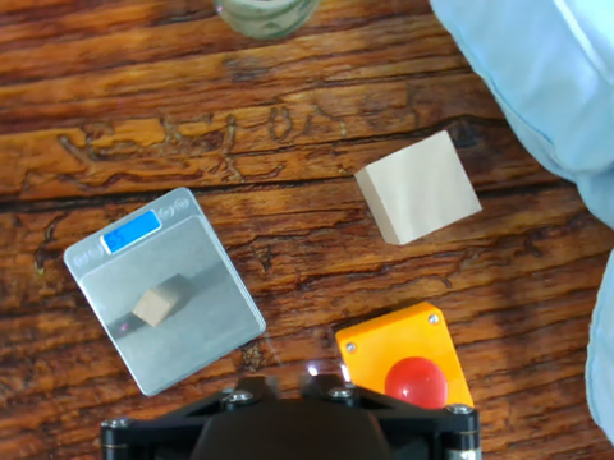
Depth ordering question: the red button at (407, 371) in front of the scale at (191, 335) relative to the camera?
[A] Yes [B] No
[A]
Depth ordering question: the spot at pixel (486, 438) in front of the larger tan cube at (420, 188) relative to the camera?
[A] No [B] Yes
[A]
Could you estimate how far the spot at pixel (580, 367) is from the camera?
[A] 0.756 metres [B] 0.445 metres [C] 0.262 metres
[B]
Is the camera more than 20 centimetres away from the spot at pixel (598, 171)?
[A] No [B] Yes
[B]
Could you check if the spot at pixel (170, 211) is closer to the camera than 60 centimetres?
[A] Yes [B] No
[A]
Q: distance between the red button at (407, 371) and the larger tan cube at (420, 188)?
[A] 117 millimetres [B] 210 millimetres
[A]
